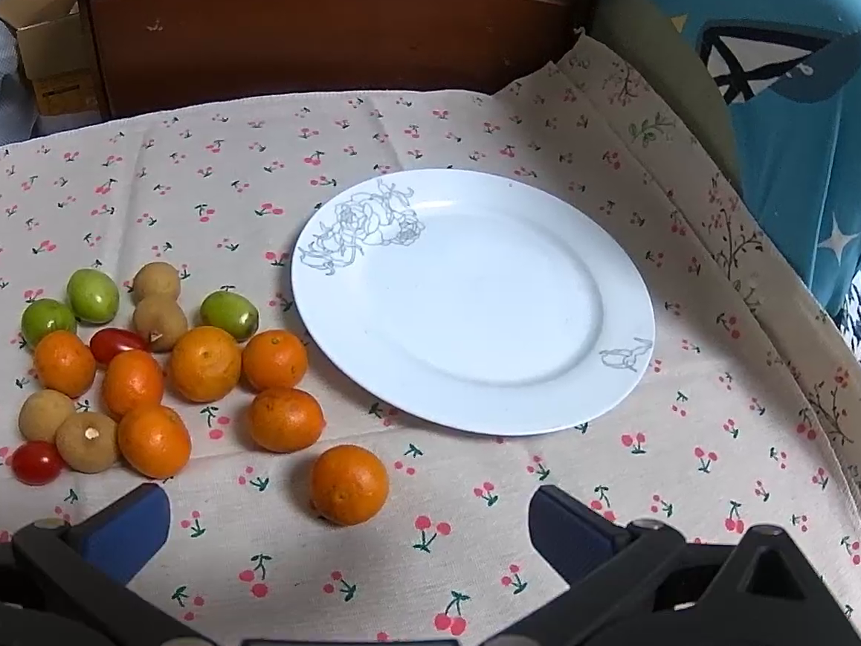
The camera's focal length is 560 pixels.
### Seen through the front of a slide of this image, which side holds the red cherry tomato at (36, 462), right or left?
left

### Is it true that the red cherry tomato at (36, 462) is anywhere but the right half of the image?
yes

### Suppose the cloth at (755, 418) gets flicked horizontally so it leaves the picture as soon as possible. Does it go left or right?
right

